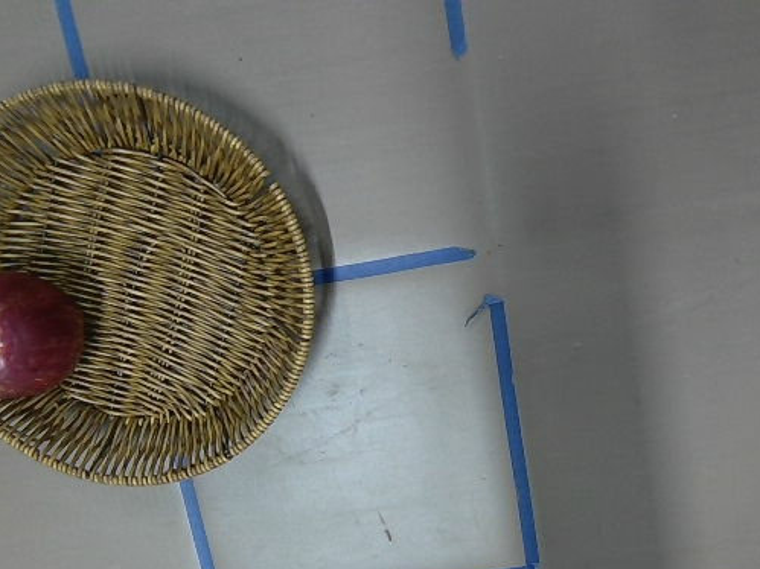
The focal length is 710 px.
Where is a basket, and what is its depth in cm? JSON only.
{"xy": [151, 259], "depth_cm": 47.2}
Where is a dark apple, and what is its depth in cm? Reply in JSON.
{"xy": [8, 333], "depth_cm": 41.2}
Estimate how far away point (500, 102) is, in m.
0.449
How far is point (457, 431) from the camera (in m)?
0.505
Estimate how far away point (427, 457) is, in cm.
51.0
